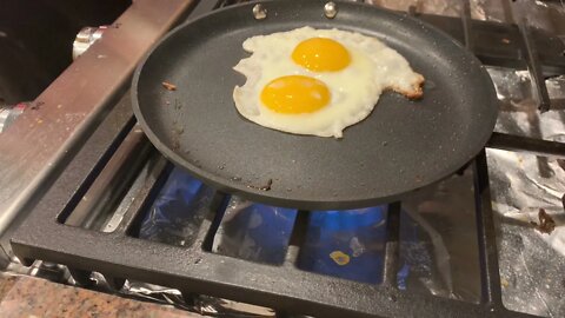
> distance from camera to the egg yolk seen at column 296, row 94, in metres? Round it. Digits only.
0.57
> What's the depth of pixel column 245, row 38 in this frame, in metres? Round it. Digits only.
0.63
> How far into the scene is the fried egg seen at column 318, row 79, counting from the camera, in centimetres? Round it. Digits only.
60
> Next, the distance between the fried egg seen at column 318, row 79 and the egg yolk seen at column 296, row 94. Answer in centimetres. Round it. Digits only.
4
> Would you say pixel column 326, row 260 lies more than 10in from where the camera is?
Yep.
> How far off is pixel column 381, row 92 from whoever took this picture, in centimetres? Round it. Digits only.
58
